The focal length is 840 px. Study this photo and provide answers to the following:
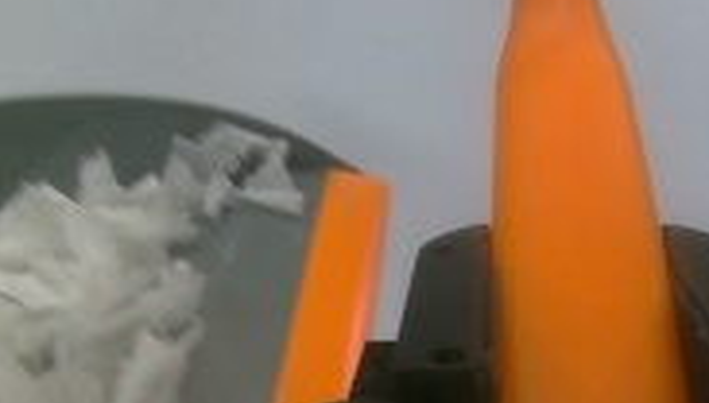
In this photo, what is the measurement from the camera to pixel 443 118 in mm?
253

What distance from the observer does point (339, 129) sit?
0.256 m

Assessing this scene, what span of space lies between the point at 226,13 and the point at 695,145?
174 millimetres

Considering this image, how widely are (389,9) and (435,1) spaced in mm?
17

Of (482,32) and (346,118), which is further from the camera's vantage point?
(482,32)

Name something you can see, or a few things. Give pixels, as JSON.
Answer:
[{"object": "handle", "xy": [575, 172]}]

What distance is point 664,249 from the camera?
0.349 ft

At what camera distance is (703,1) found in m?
0.282

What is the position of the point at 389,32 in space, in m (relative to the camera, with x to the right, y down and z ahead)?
(0.013, -0.057, 0.293)

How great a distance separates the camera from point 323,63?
0.283m

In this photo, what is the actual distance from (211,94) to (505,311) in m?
0.198

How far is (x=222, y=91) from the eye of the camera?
27.9cm

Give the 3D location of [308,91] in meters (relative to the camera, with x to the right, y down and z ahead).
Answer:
(-0.013, -0.034, 0.273)

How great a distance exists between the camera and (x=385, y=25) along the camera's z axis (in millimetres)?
296

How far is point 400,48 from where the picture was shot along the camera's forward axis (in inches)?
11.23
